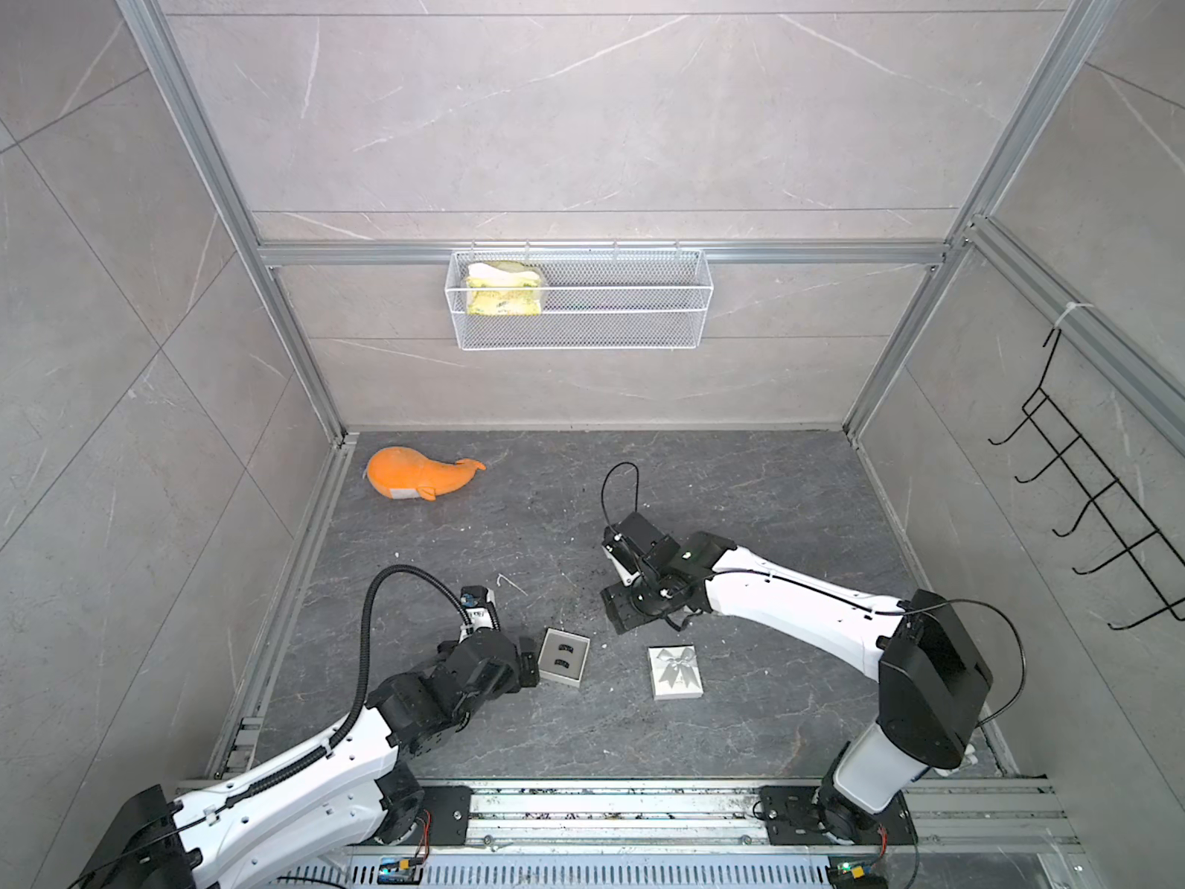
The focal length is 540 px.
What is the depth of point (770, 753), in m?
0.81
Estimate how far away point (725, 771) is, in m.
0.79
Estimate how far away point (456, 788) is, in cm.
77.1
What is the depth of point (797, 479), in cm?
114.3
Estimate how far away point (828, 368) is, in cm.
114.6
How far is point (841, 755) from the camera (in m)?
0.68
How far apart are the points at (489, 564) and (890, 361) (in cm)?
89.5
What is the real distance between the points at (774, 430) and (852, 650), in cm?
82.7
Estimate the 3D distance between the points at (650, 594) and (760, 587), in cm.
17.7
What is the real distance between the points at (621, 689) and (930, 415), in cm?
76.7
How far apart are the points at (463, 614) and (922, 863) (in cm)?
68.9
